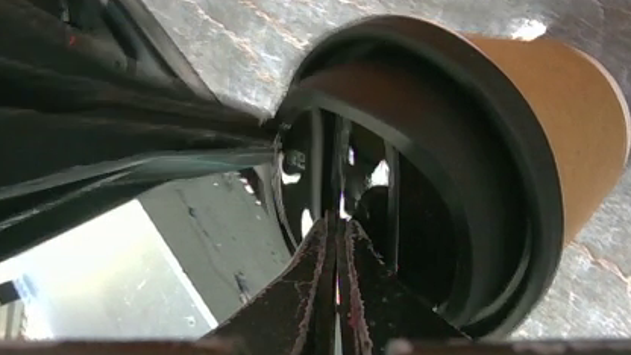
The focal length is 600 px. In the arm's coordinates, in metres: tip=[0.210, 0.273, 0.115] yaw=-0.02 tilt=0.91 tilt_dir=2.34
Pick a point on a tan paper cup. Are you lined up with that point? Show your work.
Tan paper cup: at (580, 106)
Where the gripper would land, going straight down: (528, 147)
Gap right in the image ~ 0.035 m
Gap up in the image ~ 0.028 m
Image right, in the arm's axes = (cos(yaw), sin(yaw)) = (cos(-0.02), sin(-0.02)) = (1.000, -0.020)
Image up, in the arm's axes = (-sin(yaw), cos(yaw)) = (0.020, 1.000)
Move = gap right * image right + gap up * image up = 0.035 * (1.000, -0.020) + 0.028 * (0.020, 1.000) = (0.036, 0.027) m
Target = tip + move = (0.210, 0.273) + (0.036, 0.027) = (0.246, 0.300) m
Distance to move = sqrt(0.036**2 + 0.027**2) = 0.045 m
Lined up (within 0.02 m)? 0.045 >= 0.02, so no
